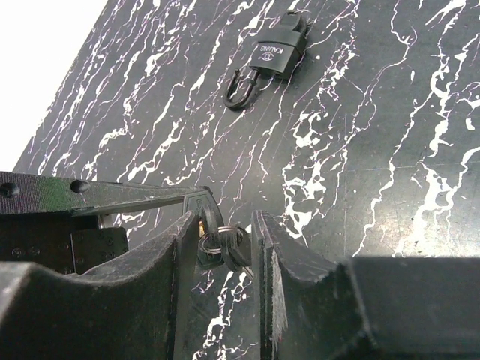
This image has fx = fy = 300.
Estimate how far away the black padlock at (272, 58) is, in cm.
34.0
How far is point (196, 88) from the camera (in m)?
0.42
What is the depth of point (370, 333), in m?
0.03
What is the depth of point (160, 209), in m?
0.38
